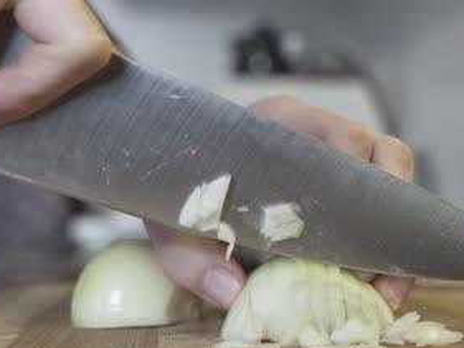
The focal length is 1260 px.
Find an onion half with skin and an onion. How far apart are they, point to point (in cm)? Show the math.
Onion half with skin: pixel (129, 291), depth ≈ 51.5 cm
Onion: pixel (319, 312), depth ≈ 47.7 cm
Gap in the image plane ≈ 7.9 cm
Depth gap = 51.5 − 47.7 = 3.8 cm
Straight-line distance = √(gap in the image plane² + depth gap²) = √(7.9² + 3.8²) = 8.8 cm
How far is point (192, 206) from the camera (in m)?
0.488
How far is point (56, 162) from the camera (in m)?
0.483
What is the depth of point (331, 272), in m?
0.493
